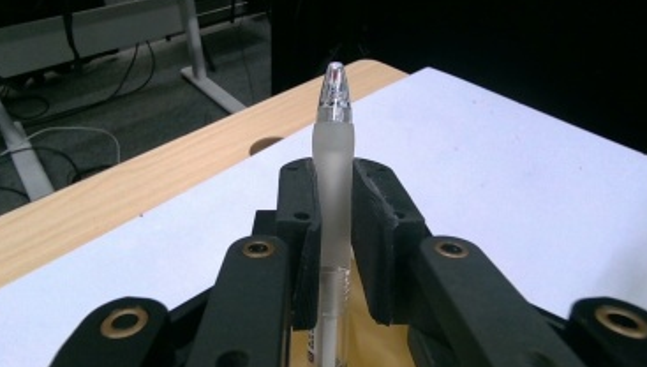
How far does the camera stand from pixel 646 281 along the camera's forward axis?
275 millimetres

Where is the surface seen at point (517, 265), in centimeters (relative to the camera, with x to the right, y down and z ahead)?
(13.9, 5.9, 27.9)

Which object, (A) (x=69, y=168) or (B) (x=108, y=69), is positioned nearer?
(A) (x=69, y=168)

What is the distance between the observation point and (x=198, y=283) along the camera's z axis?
0.252 meters

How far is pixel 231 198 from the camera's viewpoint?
312 mm

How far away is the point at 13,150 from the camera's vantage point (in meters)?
1.217

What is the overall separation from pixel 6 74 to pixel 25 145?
9.08 inches

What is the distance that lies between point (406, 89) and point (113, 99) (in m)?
1.485

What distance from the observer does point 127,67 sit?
5.739ft

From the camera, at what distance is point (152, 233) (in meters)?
0.280

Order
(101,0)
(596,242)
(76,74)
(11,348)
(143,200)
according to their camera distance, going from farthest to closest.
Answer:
(76,74) → (101,0) → (143,200) → (596,242) → (11,348)

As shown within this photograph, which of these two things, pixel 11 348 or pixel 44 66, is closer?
pixel 11 348

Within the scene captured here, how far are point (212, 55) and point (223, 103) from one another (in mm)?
485

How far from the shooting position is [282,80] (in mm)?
1404

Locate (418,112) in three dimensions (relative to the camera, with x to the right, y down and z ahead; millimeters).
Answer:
(103, -77, 422)

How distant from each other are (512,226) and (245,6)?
7.430 feet

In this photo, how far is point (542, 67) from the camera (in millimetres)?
840

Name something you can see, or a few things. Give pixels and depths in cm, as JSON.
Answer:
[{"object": "pen", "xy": [332, 196], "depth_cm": 10.5}]
